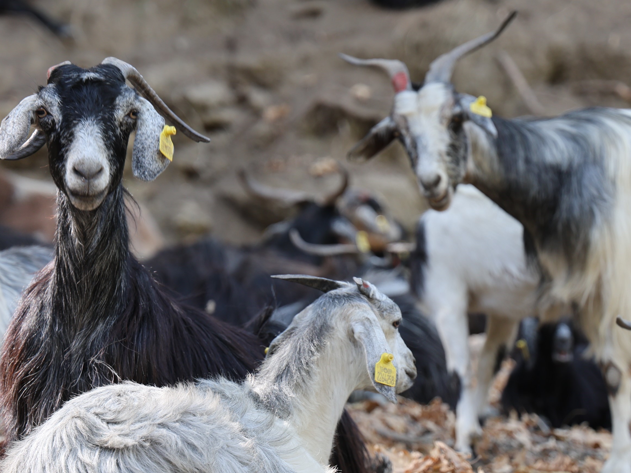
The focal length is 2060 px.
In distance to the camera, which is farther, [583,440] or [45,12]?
[45,12]

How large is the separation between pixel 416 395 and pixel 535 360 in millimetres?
1194

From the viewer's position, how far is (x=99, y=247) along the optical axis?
753 centimetres

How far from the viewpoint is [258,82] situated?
24798mm

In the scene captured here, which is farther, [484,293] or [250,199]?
[250,199]

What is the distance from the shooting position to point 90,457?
6.25 m

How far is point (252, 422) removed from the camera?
6.93 meters

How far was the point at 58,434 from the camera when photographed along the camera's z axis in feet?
21.2

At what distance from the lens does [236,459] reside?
6.42 m

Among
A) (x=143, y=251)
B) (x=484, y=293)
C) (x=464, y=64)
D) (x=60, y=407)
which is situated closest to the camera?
(x=60, y=407)

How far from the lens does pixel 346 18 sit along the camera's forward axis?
25.6 meters

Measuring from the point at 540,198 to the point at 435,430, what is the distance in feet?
7.37

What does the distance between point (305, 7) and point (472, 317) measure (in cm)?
908

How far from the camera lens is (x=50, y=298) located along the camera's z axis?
7705 millimetres

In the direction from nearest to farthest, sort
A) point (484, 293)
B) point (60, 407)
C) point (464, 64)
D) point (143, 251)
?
point (60, 407)
point (484, 293)
point (143, 251)
point (464, 64)

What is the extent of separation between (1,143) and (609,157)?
517 centimetres

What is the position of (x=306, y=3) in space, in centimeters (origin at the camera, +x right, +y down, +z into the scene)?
(-12, -296, 2617)

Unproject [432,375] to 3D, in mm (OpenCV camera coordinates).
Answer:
(831, 984, 14626)

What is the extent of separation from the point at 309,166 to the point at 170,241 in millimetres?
1828

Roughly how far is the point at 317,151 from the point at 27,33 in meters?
3.77

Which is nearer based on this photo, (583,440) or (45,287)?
(45,287)

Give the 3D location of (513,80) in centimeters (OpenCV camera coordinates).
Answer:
(216, -171, 2252)

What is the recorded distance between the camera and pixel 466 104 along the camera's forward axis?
1113 centimetres
